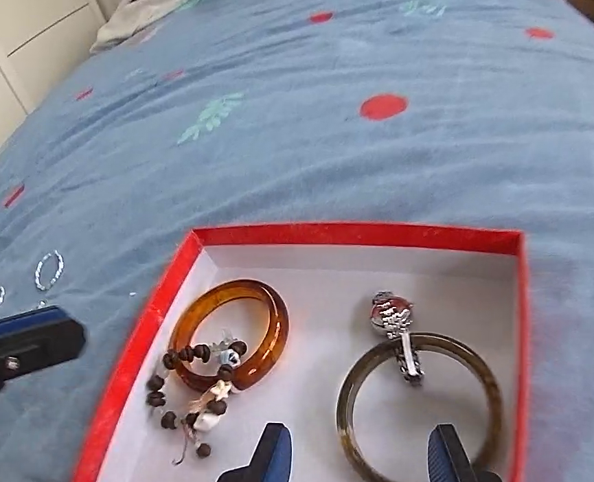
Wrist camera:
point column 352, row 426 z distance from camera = 176 mm.
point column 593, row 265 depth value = 196 mm.
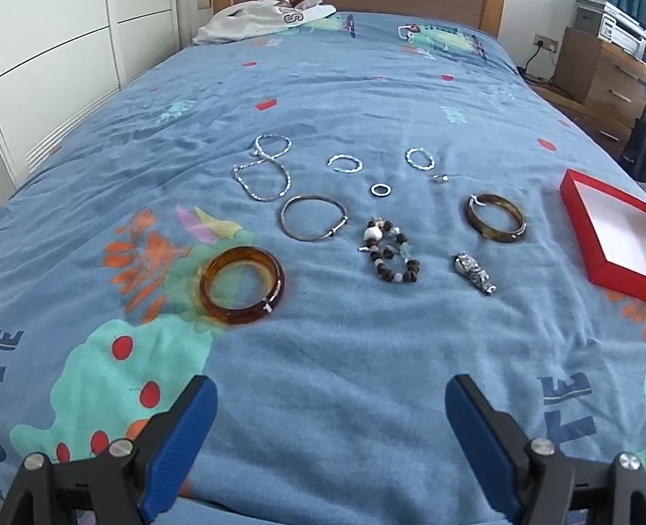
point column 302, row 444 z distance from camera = 195 mm.
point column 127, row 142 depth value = 494 mm.
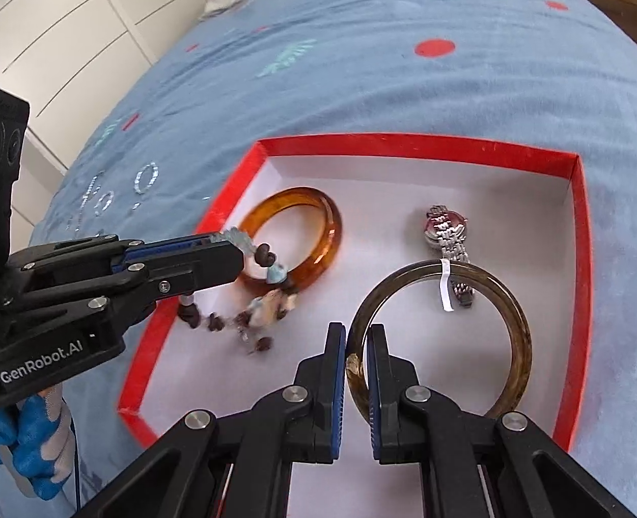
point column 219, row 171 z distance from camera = 263 mm.
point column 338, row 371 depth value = 92 mm.
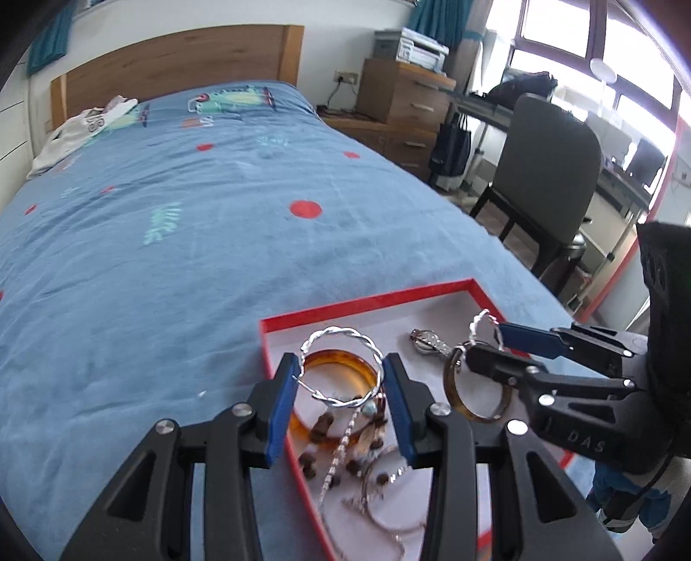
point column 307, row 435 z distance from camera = 153 mm.
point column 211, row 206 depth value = 328 mm.
